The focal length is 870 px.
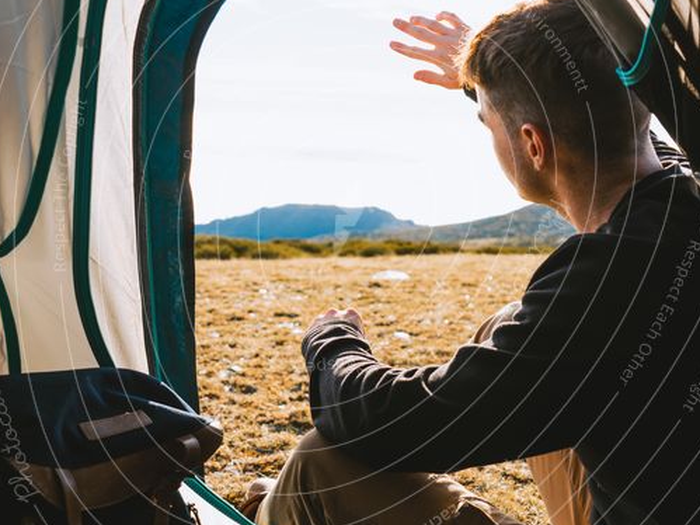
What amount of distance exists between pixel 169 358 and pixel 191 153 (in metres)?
0.47

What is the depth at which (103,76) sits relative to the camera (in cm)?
175

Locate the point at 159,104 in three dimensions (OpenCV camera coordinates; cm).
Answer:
(-42, -34, 190)

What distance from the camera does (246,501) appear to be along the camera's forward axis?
5.72 feet

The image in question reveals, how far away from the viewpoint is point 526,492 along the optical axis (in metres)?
2.39

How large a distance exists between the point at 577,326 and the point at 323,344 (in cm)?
43

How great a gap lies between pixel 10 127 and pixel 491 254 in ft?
16.2

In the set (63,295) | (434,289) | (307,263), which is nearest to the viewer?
(63,295)

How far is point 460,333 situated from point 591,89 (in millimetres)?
2750

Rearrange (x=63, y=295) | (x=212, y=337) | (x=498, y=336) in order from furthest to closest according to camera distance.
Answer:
(x=212, y=337) → (x=63, y=295) → (x=498, y=336)

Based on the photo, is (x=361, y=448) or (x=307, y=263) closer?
(x=361, y=448)

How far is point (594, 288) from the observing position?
113cm

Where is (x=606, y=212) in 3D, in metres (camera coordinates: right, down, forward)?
(0.38, -0.07, 1.29)

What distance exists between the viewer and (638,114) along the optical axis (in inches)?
52.7

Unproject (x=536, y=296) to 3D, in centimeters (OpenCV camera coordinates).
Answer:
(24, 5, 115)

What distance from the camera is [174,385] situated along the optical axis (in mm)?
2023

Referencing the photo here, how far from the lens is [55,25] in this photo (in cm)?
161

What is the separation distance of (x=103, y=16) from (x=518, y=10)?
0.81 metres

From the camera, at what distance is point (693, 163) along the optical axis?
1.32 m

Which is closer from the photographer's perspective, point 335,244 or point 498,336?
point 498,336

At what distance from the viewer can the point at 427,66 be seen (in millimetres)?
1835

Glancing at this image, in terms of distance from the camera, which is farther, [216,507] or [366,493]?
[216,507]

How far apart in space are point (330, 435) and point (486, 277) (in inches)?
157
